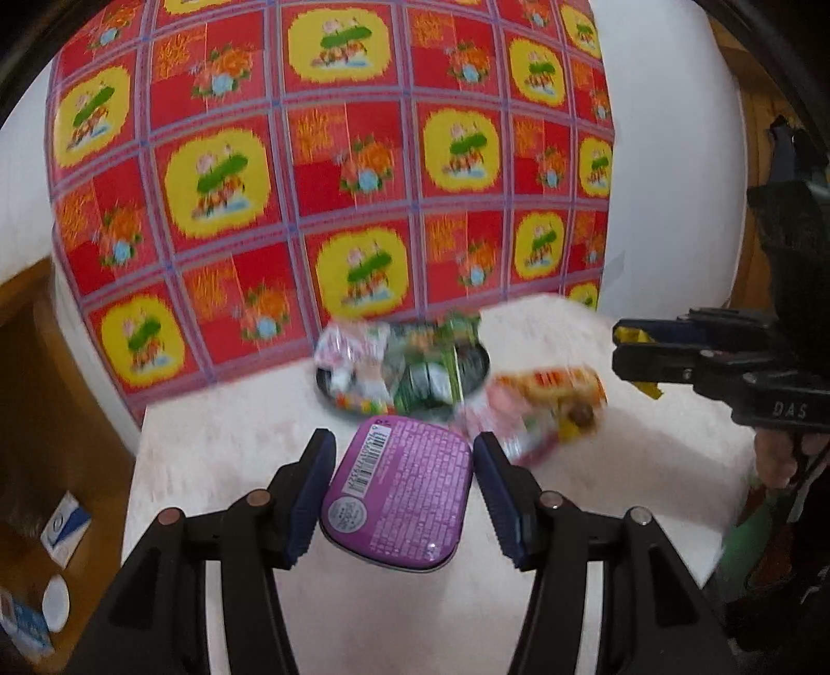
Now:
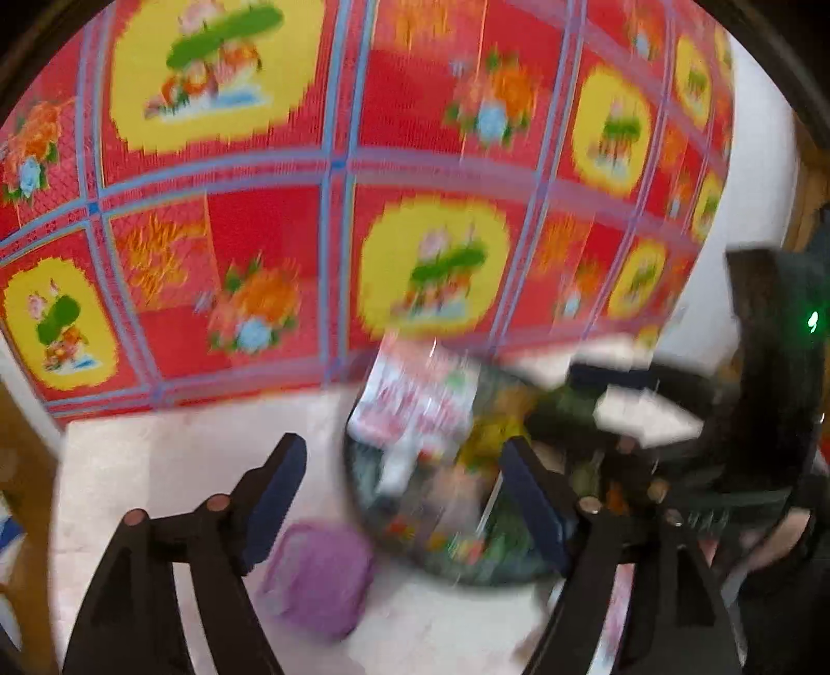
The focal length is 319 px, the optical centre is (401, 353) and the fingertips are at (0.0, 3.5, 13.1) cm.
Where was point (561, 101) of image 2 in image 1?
[410, 149]
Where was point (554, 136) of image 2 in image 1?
[412, 172]
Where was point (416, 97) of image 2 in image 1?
[322, 183]
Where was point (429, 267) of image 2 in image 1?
[357, 272]
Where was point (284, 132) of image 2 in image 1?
[263, 218]
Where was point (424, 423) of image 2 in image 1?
[355, 354]
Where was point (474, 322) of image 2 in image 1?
[399, 300]
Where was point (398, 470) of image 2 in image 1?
[340, 376]
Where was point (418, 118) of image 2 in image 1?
[326, 194]
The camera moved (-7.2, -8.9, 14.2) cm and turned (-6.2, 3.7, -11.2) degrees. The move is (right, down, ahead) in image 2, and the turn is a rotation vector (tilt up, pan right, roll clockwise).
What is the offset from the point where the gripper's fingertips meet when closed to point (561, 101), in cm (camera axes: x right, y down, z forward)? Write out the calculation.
In image 1: (410, 149)
Lens distortion: too large to triangulate
Depth ≈ 14.9 cm
Right of the camera ≈ 11.1 cm
Down from the camera ≈ -17.6 cm
From the fingertips = (right, down, depth) - fingertips = (11.1, -17.6, 14.9) - (0.0, 3.5, 13.1) = (11.1, -21.1, 1.8) cm
Between the fingers? no
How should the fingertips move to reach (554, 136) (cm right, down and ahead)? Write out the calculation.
In image 1: (412, 172)
Lens distortion: too large to triangulate
Depth ≈ 16.9 cm
Right of the camera ≈ 10.9 cm
Down from the camera ≈ -15.5 cm
From the fingertips = (right, down, depth) - fingertips = (10.9, -15.5, 16.9) - (0.0, 3.5, 13.1) = (10.9, -19.0, 3.8) cm
Between the fingers? no
